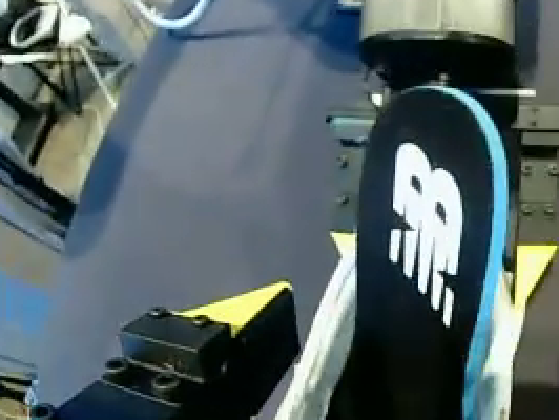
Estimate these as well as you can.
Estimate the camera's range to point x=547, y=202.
18.8 cm
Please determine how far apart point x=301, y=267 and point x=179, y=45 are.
32.5 cm
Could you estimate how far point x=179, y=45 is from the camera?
49.6 cm
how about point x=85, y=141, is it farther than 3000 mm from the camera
nope
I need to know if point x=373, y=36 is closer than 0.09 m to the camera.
nope
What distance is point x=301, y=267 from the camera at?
30.6 cm
